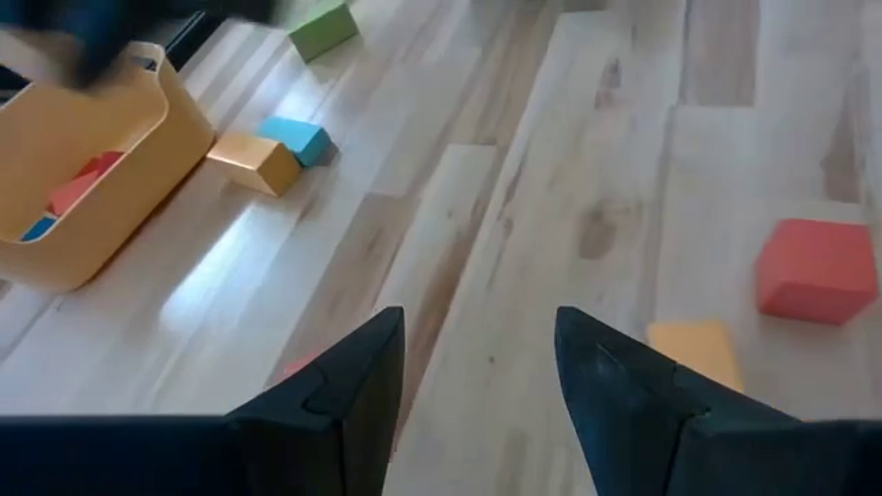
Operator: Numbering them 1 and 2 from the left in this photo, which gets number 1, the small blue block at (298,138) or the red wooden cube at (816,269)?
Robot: The small blue block
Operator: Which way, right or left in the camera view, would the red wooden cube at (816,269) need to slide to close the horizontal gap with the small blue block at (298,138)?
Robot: Left
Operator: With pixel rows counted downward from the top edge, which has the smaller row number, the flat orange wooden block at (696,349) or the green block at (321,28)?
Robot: The green block
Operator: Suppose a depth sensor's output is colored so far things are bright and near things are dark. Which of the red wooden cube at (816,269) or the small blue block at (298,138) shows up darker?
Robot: The red wooden cube
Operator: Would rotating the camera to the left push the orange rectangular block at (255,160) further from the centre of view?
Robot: No
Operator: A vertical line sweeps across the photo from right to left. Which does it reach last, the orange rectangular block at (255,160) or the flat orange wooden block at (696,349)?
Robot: The orange rectangular block
